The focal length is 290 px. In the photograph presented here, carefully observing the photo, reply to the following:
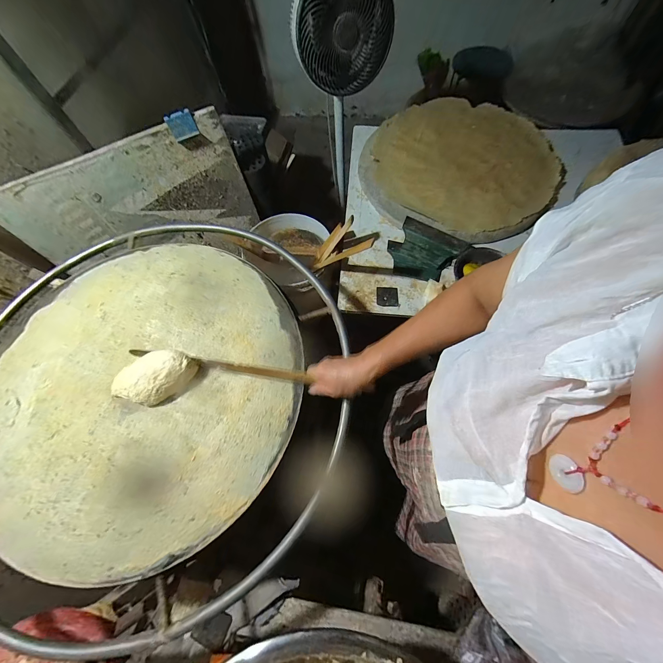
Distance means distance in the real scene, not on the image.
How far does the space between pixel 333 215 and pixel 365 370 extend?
125.5cm

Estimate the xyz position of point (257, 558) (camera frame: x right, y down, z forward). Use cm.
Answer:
(-26.7, 81.4, 103.9)

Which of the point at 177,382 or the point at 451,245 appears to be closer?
the point at 177,382

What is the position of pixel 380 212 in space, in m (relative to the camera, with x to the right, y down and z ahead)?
(0.160, -0.384, 0.938)

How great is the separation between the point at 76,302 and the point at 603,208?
868mm

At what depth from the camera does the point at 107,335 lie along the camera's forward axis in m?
0.606

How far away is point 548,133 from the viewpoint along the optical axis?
1060 mm

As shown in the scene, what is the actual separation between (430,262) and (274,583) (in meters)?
0.855

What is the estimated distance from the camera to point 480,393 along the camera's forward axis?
0.820 feet

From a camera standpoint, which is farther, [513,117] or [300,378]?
[513,117]

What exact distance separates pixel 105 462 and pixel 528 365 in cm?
64.7

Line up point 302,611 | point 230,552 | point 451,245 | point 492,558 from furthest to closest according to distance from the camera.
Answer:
point 230,552 > point 451,245 > point 302,611 > point 492,558

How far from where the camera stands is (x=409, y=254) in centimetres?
85.3

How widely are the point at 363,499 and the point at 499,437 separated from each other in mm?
1232

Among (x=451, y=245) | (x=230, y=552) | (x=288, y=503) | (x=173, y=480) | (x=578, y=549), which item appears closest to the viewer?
(x=578, y=549)

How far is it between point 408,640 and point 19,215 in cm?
129.0

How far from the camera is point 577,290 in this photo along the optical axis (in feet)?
0.680

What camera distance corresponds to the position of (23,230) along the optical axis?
752 mm

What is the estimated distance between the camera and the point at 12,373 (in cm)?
57.6

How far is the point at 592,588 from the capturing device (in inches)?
6.90

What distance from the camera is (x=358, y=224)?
93.8cm

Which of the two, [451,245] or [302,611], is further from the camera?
[451,245]

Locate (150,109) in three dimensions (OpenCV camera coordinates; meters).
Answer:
(-0.823, -1.009, 1.320)
